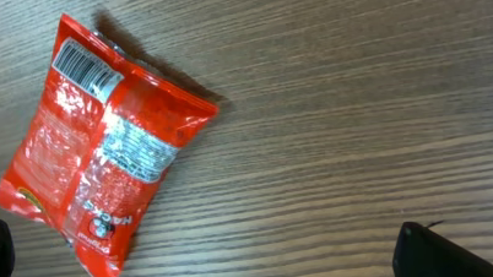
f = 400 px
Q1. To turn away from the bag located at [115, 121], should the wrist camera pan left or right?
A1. Right

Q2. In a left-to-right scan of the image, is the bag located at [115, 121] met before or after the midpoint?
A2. Before

